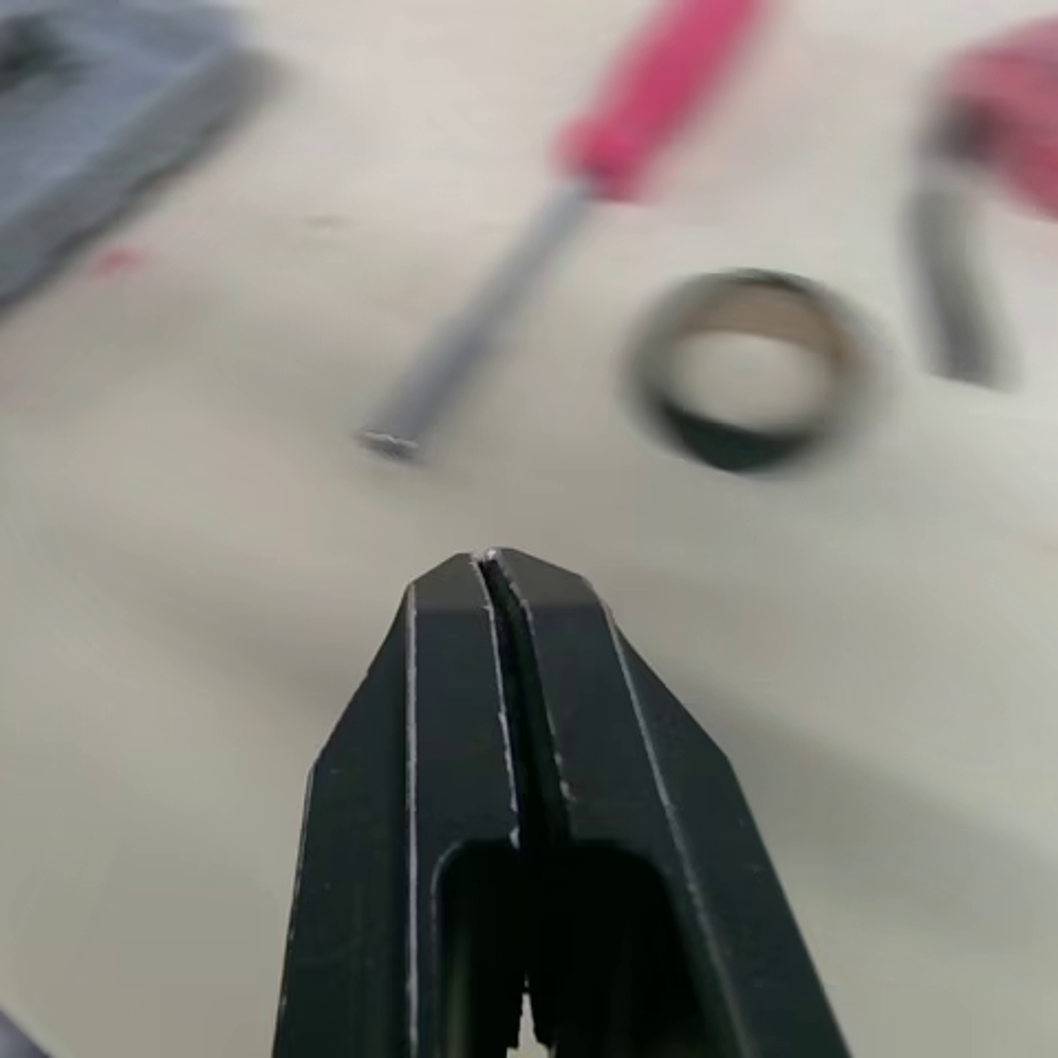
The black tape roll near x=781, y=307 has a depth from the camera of 7.5 in.
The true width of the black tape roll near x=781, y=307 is 1.8 in.
